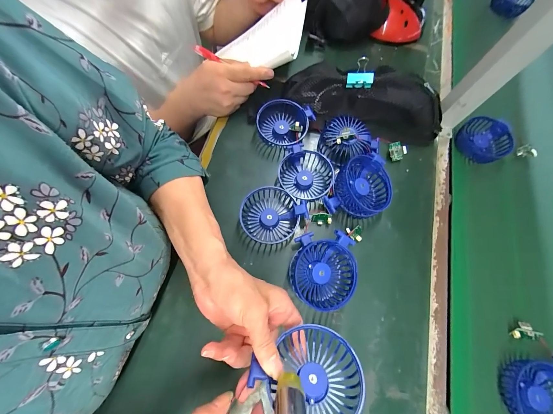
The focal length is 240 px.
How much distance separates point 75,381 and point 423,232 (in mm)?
468

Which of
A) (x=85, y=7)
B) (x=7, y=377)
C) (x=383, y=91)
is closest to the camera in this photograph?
(x=7, y=377)

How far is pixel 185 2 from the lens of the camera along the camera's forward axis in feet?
1.91

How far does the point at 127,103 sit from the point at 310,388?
1.091ft

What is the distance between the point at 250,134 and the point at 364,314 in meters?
0.35

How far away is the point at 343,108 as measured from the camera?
1.450 ft

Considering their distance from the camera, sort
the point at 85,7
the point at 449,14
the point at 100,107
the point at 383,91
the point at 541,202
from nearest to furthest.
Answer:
the point at 100,107 → the point at 383,91 → the point at 85,7 → the point at 449,14 → the point at 541,202

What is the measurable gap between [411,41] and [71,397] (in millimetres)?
798

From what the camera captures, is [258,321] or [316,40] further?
[316,40]

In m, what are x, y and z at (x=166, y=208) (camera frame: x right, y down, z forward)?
(-0.131, 0.001, 0.283)

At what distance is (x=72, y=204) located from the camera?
190 mm

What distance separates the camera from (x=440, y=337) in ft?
1.11

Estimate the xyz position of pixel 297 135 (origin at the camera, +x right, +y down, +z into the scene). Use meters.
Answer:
(0.037, -0.126, 0.422)

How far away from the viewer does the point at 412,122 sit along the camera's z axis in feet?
1.40

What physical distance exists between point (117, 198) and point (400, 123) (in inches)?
17.86

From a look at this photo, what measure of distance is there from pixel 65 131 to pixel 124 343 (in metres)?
0.22

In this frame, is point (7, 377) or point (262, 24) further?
point (262, 24)

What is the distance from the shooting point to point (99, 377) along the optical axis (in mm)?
237

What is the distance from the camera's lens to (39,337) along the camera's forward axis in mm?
179

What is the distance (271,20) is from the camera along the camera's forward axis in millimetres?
519

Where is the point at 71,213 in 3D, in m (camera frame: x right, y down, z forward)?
(-0.159, 0.005, 0.186)

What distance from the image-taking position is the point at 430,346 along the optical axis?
1.100ft

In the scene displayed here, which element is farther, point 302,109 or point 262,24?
point 262,24
